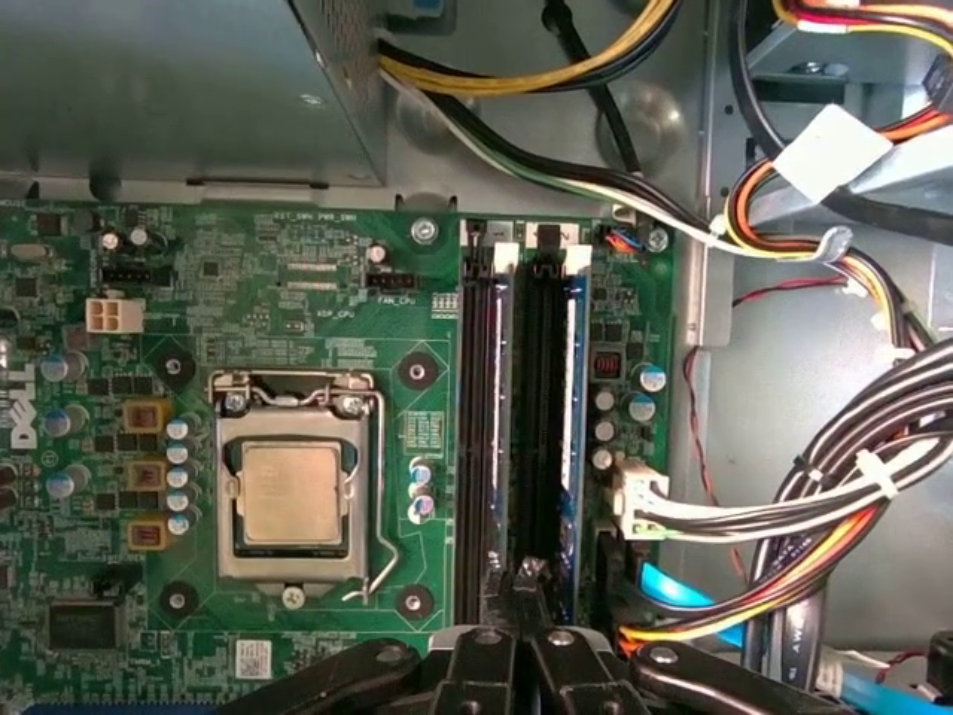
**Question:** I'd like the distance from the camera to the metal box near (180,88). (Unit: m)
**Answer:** Roughly 0.109 meters from the viewpoint.

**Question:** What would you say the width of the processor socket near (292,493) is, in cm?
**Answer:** Probably around 3.0 centimeters.

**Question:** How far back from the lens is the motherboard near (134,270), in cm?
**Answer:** Looks like 17.9 centimeters.

